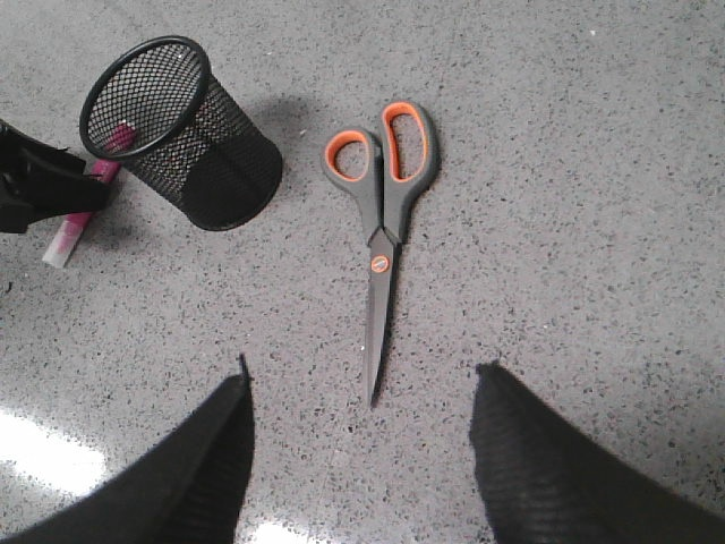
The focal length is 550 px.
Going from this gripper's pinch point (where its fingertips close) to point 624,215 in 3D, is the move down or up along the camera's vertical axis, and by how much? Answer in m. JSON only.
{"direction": "up", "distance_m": 0.055}

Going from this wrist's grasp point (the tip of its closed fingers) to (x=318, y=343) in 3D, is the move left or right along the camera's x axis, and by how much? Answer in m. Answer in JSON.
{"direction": "left", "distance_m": 0.029}

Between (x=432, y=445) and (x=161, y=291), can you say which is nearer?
(x=432, y=445)

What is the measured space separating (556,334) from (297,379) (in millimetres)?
145

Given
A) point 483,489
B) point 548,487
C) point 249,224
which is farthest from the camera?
point 249,224

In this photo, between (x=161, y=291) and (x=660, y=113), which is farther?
(x=161, y=291)

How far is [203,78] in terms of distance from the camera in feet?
1.03

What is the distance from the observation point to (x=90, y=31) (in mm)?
578

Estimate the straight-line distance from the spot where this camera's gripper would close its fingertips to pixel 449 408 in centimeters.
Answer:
17.6

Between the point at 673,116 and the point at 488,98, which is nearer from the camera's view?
the point at 673,116

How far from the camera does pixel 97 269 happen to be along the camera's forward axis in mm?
418

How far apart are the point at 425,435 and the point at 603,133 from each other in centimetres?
19.7

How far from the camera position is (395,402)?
29.4cm

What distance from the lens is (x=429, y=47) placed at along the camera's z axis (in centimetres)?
39.9

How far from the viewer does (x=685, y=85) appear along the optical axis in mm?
314

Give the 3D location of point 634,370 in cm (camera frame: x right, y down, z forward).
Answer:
(12.5, 5.1, 26.0)

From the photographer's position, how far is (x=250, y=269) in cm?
36.7

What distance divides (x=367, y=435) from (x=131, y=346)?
0.18 meters

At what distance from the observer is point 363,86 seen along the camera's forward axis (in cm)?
40.5

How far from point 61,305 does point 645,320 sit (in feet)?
1.27

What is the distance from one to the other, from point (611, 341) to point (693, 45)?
0.19m

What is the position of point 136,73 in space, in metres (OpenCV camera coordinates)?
(-0.147, -0.119, 0.357)

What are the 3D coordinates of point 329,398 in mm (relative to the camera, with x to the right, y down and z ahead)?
(-21, 76, 308)

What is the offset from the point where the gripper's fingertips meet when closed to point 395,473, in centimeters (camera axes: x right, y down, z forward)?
(1.4, 7.4, 16.1)

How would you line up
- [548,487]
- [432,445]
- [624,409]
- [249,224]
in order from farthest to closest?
1. [249,224]
2. [432,445]
3. [624,409]
4. [548,487]

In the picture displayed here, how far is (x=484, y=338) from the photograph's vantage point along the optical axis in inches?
11.49

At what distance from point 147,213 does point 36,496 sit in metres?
0.20
